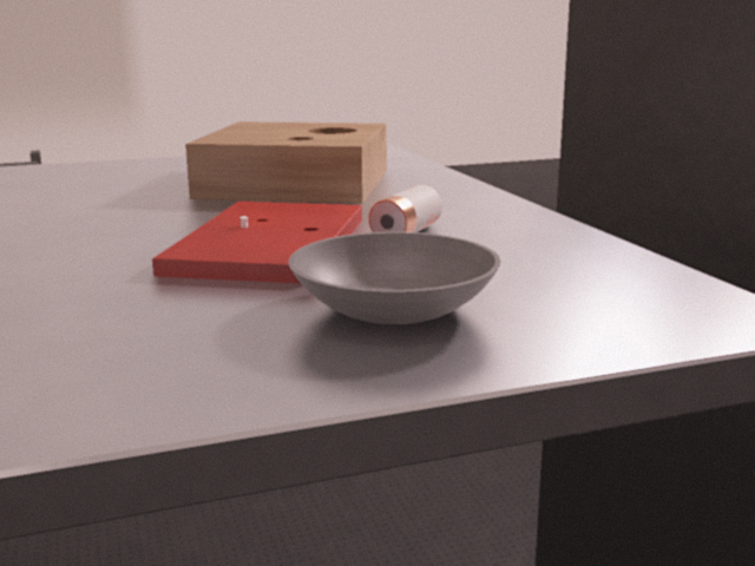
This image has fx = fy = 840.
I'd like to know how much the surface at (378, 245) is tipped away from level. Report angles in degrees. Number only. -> 57
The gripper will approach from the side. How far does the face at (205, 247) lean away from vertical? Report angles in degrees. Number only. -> 90
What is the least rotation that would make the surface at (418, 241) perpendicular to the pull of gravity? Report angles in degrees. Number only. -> 61
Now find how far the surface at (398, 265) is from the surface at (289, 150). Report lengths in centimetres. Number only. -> 26
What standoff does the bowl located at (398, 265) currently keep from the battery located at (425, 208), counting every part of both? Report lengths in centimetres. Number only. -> 8
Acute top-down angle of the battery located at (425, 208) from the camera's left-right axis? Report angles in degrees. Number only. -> 61
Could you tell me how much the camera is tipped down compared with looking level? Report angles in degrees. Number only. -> 18
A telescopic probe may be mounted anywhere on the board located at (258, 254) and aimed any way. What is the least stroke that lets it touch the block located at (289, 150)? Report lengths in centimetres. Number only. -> 6
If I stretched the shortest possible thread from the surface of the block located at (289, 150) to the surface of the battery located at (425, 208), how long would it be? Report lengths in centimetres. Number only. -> 8
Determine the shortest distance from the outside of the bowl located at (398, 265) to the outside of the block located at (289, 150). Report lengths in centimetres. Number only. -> 22
